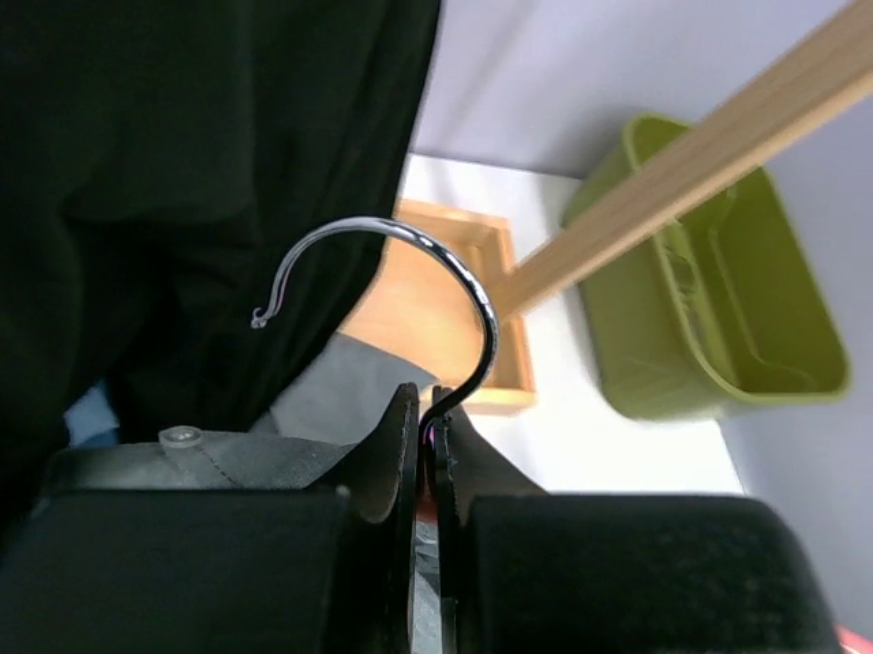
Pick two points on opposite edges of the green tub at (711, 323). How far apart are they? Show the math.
Physical span ≈ 31.0 cm
Edges: (598, 368), (810, 277)
Span in pixels = √((810 - 598)² + (368 - 277)²) = 231 px
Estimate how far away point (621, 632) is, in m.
0.030
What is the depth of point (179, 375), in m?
0.329
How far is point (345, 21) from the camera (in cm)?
22.5
